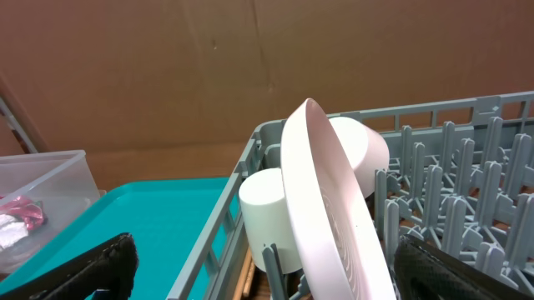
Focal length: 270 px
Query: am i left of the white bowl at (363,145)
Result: Yes.
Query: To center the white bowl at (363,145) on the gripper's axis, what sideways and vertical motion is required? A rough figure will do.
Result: Move 11cm right and 6cm down.
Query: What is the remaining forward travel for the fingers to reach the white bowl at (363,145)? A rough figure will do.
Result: Looks like 22cm.
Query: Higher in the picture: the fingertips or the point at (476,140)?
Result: In the picture, the point at (476,140) appears higher than the fingertips.
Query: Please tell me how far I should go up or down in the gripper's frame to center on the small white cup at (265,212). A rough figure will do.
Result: Move the gripper 8cm down.
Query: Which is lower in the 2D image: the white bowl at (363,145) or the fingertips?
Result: In the 2D image, the fingertips appear lower than the white bowl at (363,145).
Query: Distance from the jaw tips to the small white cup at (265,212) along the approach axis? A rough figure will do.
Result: Approx. 12cm.
